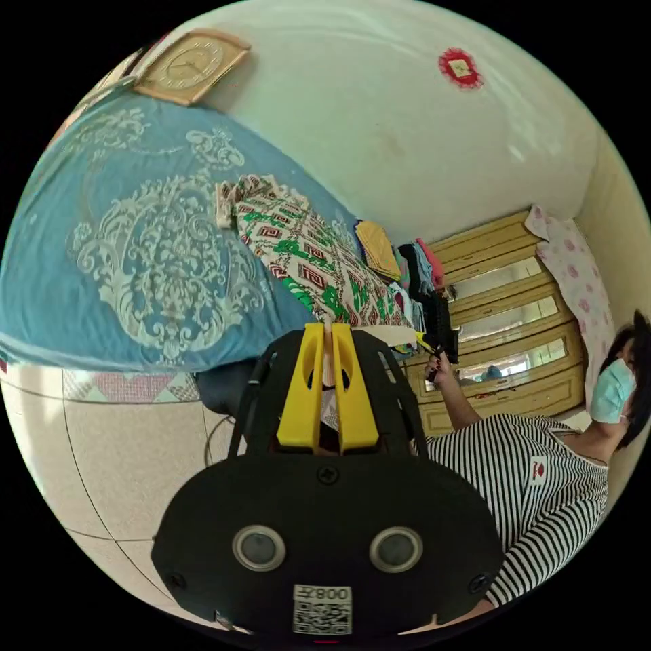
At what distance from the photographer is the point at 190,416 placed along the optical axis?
2.849ft

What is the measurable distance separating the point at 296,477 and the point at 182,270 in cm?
56.1

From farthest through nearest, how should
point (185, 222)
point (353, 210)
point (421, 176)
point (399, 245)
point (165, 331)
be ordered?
1. point (399, 245)
2. point (353, 210)
3. point (421, 176)
4. point (185, 222)
5. point (165, 331)

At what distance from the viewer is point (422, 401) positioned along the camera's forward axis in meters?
2.208

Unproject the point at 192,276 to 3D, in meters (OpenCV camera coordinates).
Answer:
(-0.372, -0.147, 0.425)

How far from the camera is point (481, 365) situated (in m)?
1.834

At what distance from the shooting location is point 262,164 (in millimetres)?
763

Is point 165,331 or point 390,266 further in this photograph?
point 390,266

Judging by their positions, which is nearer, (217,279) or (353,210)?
(217,279)

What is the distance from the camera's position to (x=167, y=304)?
0.353 metres

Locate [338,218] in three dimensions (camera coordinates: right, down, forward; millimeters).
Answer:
(70, -905, 1379)

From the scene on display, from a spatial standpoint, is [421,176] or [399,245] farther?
[399,245]

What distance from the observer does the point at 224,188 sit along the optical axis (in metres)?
0.546

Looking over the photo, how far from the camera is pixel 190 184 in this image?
437 mm

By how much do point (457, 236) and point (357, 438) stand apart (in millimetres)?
2894

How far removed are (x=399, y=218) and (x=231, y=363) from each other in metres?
2.051

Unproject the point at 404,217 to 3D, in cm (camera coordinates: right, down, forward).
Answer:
(79.5, -120.6, 173.0)

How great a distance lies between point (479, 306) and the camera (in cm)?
189.5

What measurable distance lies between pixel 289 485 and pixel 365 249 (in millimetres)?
1657

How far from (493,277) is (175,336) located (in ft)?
9.278

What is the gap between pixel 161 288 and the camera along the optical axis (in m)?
0.348

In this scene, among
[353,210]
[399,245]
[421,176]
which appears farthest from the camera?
[399,245]

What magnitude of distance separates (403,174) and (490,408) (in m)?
2.595
